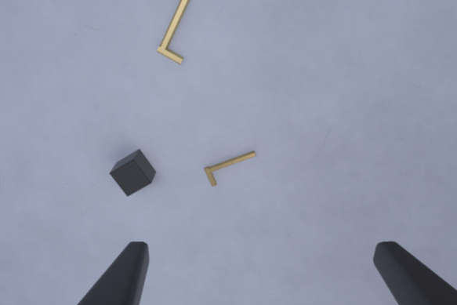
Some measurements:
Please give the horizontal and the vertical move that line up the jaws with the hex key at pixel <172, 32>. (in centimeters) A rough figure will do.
Left 5cm, up 5cm.
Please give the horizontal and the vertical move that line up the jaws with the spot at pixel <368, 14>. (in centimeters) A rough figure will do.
Right 12cm, up 6cm.
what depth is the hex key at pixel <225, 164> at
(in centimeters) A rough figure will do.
About 39cm.
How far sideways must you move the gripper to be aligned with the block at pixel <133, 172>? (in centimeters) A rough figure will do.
Left 9cm.
